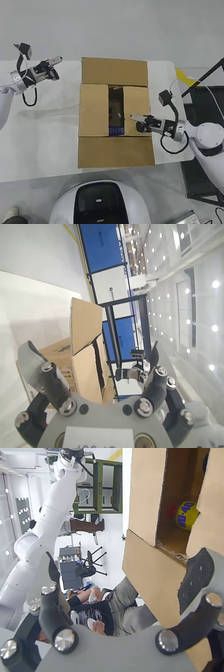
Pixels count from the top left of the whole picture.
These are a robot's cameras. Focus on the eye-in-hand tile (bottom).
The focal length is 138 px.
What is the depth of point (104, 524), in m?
3.19
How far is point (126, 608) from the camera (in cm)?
106.5
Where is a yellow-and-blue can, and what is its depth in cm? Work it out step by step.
Pixel: (186, 516)
Edge pixels: (180, 527), (192, 502)
Size in pixels = sqrt((192 - 180)**2 + (527 - 502)**2) = 28 px
Physical size ~ 6.0 cm
Depth = focal length * physical size / size in pixels = 138 * 6.0 / 28 = 29.6 cm
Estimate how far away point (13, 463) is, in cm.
501.7
